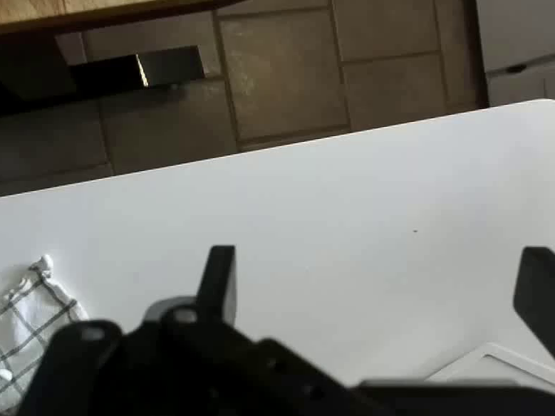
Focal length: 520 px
For the point at x=429, y=162 and the point at x=308, y=11, whose distance to the camera is larger?
1: the point at x=308, y=11
2: the point at x=429, y=162
Answer:
1
Which of these two is further from the camera: the point at x=539, y=78, the point at x=382, y=209?
1: the point at x=382, y=209
2: the point at x=539, y=78
Answer:
2
Quick one: the point at x=390, y=266 nearer the lens than the point at x=87, y=226?
1: No
2: Yes
Answer:
1
Need depth of the point at x=313, y=279 from the camera.
1: 978 millimeters
2: 593 millimeters
3: 1612 millimeters
Answer:
2
The point at x=87, y=226 to the point at x=382, y=209, how far?
1: 326 millimeters
2: 468 millimeters
Answer:
1
